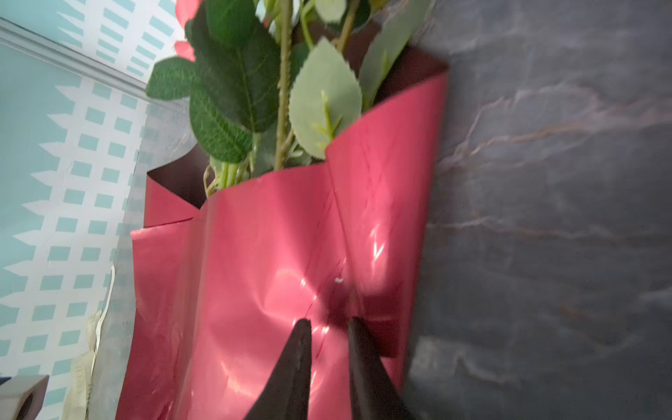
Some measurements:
A string stretched from the surface at (479, 118) to the surface at (123, 155) would measure 77.3 cm.
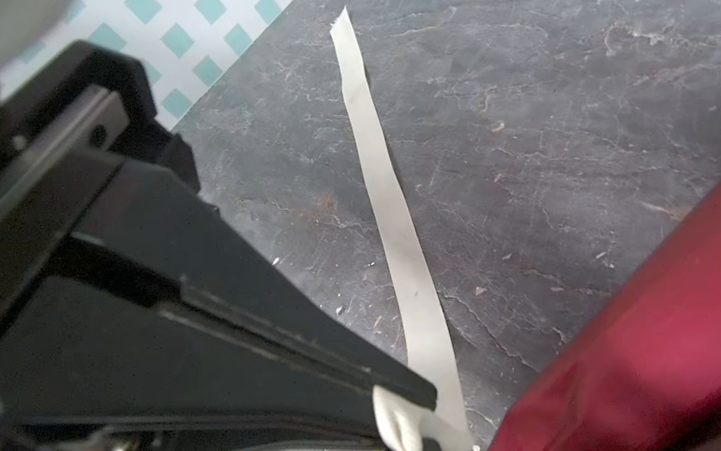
A string stretched from the surface at (176, 418) to the surface at (593, 235) would measure 20.9 cm.
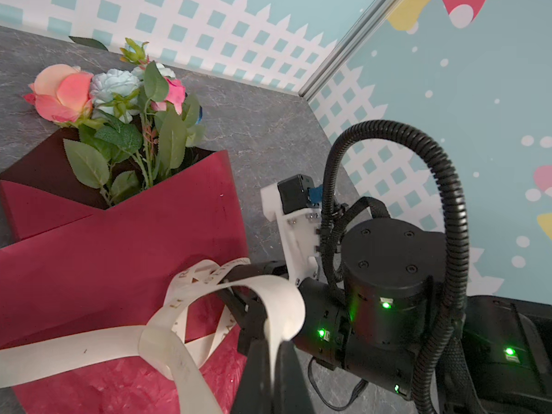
A string stretched from the surface at (394, 221) to the surface at (498, 335) would measure 9.6 cm.
